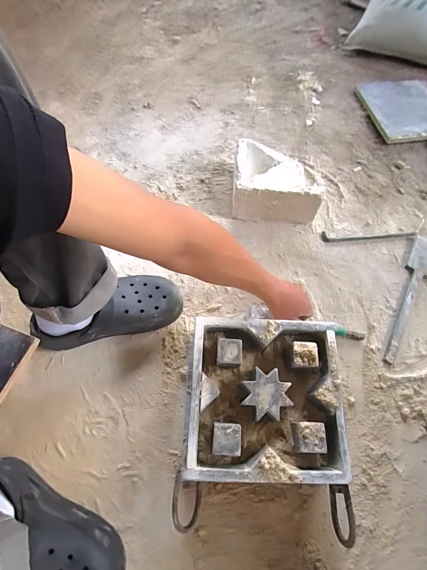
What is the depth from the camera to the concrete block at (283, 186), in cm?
70.3
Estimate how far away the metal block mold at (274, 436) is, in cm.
44.9
